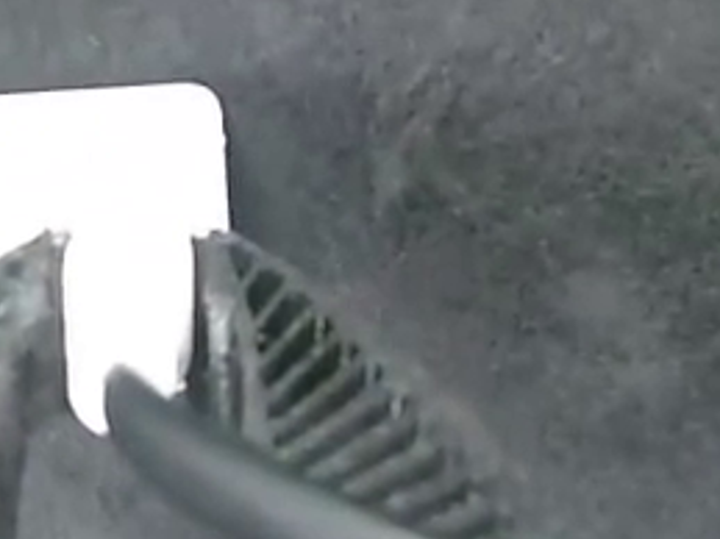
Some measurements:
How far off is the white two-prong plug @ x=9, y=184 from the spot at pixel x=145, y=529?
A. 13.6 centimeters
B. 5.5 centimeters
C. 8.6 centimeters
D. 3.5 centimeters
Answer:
B. 5.5 centimeters
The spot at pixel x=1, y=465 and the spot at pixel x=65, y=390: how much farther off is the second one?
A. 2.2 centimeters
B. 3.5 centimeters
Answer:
A. 2.2 centimeters
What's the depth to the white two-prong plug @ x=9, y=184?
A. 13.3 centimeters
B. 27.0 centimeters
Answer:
A. 13.3 centimeters
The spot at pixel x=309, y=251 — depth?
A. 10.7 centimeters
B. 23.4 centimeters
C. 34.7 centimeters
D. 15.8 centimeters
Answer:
D. 15.8 centimeters
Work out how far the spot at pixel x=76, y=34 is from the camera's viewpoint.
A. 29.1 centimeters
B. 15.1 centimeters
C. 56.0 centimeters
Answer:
B. 15.1 centimeters
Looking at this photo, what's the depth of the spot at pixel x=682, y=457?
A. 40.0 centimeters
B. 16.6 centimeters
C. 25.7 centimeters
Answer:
B. 16.6 centimeters
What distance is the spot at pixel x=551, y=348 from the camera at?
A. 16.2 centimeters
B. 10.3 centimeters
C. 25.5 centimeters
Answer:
A. 16.2 centimeters
